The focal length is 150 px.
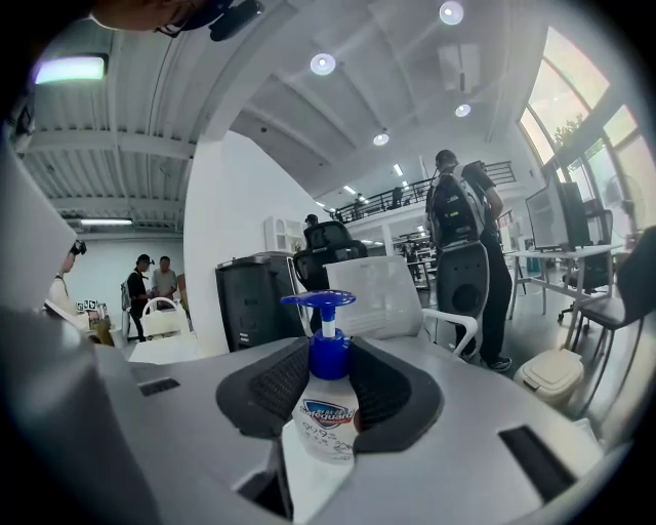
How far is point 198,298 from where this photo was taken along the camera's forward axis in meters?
1.022

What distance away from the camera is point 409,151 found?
4605 mm

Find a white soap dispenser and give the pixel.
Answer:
(326, 425)

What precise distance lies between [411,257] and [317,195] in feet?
16.424

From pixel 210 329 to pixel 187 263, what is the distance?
577 millimetres

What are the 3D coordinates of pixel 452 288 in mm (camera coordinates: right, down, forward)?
(700, 151, 736)

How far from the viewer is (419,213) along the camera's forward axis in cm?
479.8

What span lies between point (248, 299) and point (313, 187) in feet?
21.945

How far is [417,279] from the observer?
4.558 meters

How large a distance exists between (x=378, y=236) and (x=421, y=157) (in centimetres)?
338.9

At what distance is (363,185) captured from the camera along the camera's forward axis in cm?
625.3

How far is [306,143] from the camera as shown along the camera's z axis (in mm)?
4850

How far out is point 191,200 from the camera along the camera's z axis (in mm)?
1013

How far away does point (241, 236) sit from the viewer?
2.176 metres

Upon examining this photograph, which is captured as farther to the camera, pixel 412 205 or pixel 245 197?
pixel 412 205

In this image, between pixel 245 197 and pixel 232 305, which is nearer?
pixel 232 305

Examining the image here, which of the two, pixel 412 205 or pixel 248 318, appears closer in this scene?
pixel 248 318

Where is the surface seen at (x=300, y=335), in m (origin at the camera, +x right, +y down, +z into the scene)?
(-0.238, 0.627, 1.234)
